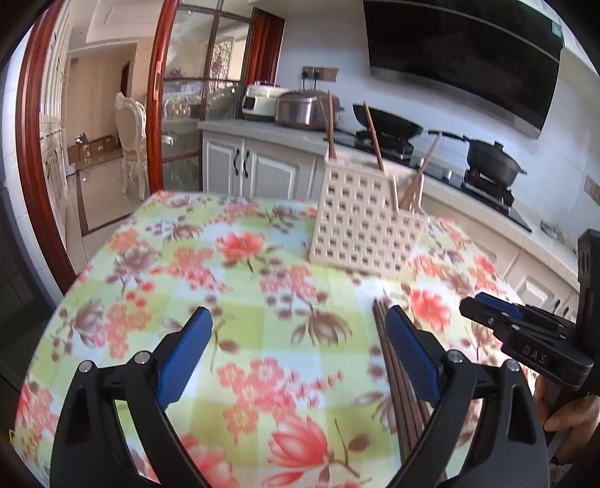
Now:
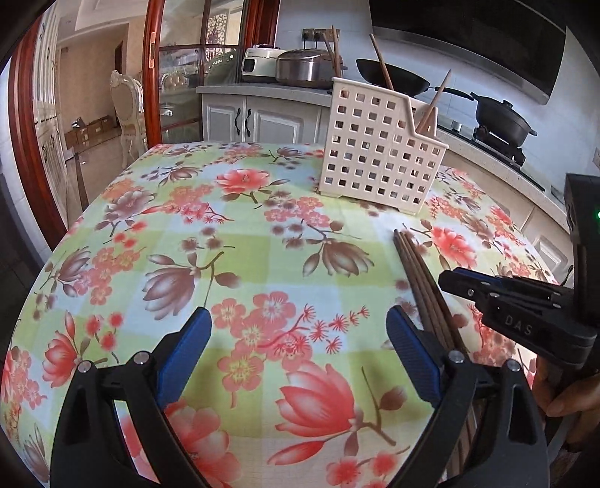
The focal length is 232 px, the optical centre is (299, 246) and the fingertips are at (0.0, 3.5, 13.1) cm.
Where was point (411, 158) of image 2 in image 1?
[393, 232]
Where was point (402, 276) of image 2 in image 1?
[376, 343]
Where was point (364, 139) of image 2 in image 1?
[351, 216]
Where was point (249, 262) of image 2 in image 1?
[246, 331]
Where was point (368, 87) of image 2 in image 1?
[356, 170]
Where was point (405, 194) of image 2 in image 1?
[387, 263]
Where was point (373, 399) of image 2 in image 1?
[343, 443]
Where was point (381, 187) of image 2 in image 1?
[365, 258]
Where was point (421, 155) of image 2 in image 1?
[402, 230]
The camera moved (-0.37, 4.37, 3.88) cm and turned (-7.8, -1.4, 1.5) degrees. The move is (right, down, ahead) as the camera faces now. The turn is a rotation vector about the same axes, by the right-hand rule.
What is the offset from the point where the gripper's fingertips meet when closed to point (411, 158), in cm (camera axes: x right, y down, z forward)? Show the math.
In image 1: (393, 232)
Lens distortion: too large to triangulate
Depth ≈ 23.4 cm
Right of the camera ≈ 13.1 cm
Down from the camera ≈ -10.3 cm
From the fingertips = (right, down, depth) - fingertips = (13.1, -10.3, 23.4) - (0.0, 3.5, 13.1) = (13.1, -13.8, 10.3) cm
Between the fingers? no
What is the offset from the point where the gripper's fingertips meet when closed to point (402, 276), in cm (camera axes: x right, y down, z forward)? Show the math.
In image 1: (376, 343)
Lens distortion: too large to triangulate
Depth ≈ 20.1 cm
Right of the camera ≈ 9.7 cm
Down from the camera ≈ 2.8 cm
From the fingertips = (right, down, depth) - fingertips = (9.7, 2.8, 20.1) - (0.0, 3.5, 13.1) = (9.7, -0.7, 7.0) cm
Between the fingers? no
